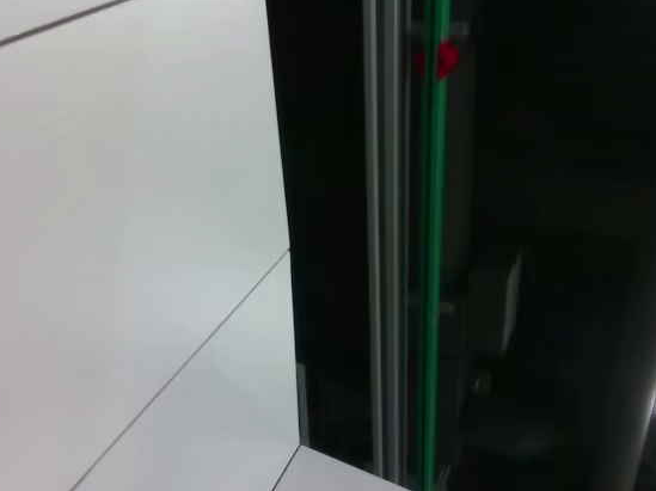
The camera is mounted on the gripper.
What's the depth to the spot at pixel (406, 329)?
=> Roughly 275.1 cm from the viewpoint.
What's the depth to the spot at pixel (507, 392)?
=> Roughly 296.8 cm from the viewpoint.
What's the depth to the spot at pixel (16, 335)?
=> Roughly 57.1 cm from the viewpoint.
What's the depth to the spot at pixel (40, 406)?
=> Roughly 60.6 cm from the viewpoint.
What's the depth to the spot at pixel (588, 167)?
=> Roughly 248.7 cm from the viewpoint.
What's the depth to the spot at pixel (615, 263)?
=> Roughly 257.3 cm from the viewpoint.
